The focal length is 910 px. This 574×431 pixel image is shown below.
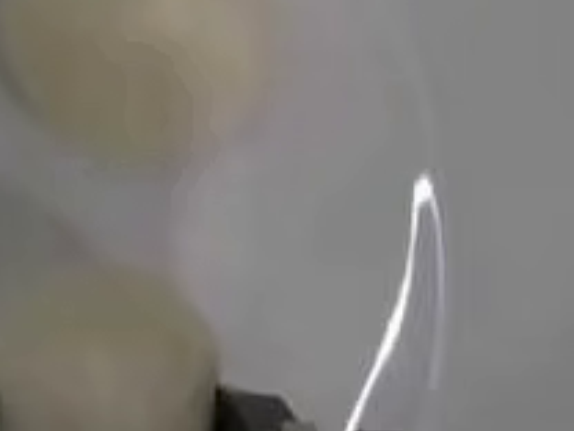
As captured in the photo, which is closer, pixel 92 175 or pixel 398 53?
pixel 92 175

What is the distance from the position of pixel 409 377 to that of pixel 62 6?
0.546 feet

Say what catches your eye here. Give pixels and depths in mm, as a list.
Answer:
- plate [409,236]: 324 mm

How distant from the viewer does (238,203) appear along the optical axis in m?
0.299

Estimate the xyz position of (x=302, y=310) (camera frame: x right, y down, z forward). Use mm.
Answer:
(4, 31, 306)

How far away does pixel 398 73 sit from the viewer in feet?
1.065

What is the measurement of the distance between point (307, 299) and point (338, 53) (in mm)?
83

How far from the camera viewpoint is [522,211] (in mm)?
343

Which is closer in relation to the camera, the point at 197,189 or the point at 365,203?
the point at 197,189

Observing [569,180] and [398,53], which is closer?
[398,53]

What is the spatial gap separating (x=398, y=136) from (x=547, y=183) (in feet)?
0.195

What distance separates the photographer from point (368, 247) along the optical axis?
31.7cm

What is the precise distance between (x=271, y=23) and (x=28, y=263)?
0.105 metres

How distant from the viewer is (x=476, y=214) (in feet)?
1.100

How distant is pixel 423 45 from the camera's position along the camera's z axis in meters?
0.333

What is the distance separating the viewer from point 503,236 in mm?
339

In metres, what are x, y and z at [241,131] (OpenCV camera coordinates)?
(-0.015, -0.027, 0.300)

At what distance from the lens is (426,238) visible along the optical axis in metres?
0.326
